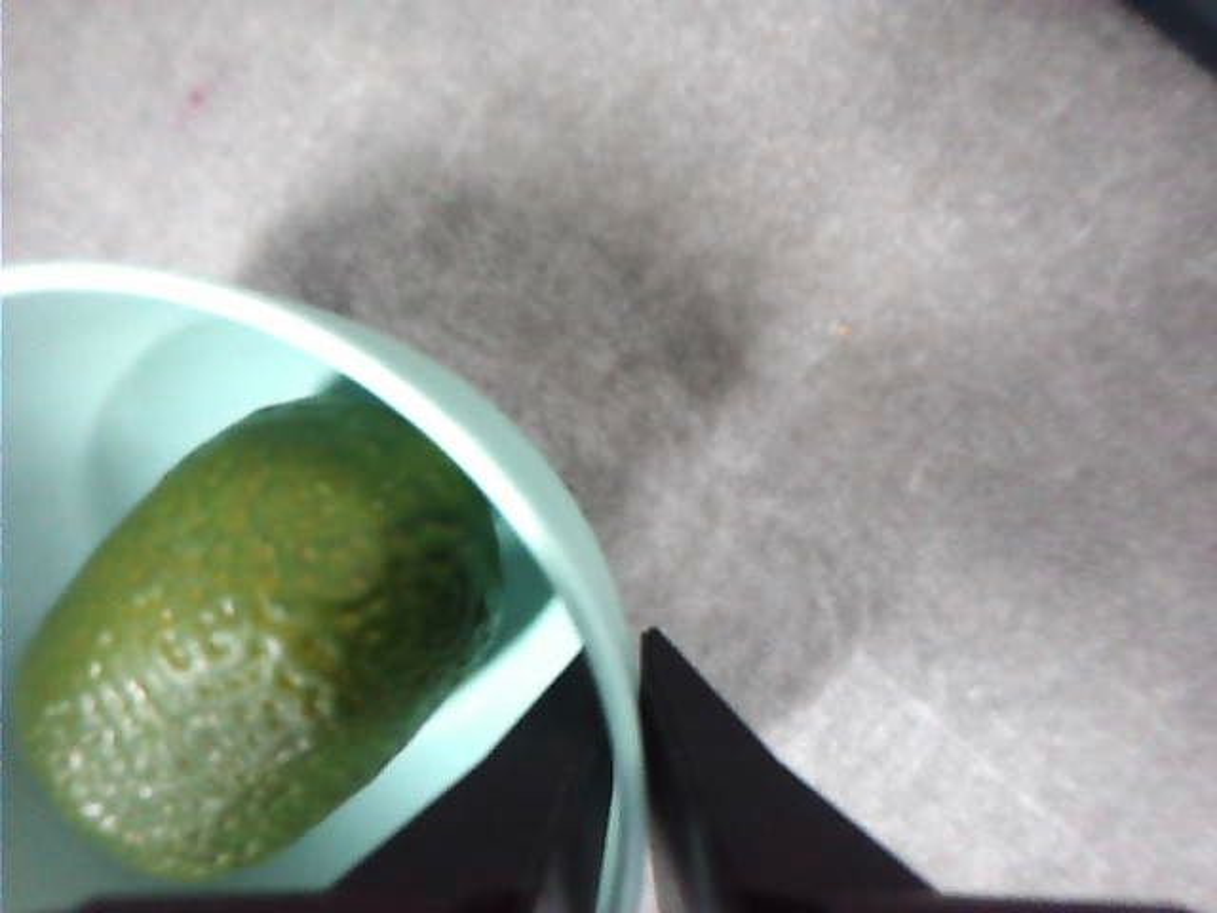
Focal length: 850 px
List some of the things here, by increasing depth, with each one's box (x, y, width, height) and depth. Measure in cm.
green avocado: [13, 390, 485, 491]; 10.8 cm
light green bowl: [0, 262, 645, 651]; 12.9 cm

